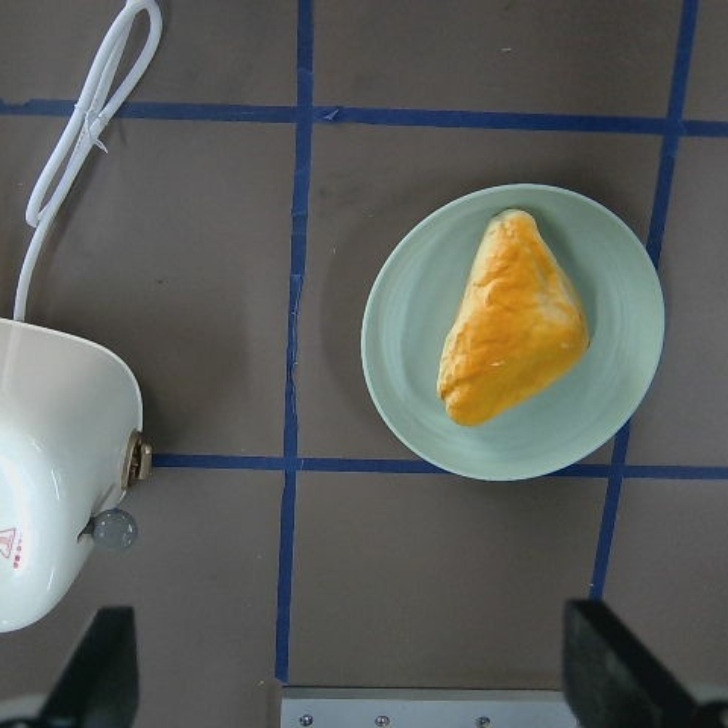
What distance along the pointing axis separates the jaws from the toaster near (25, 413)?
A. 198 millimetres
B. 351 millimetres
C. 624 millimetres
A
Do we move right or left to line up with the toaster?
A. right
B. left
B
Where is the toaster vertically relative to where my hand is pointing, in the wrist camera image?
15 millimetres up.
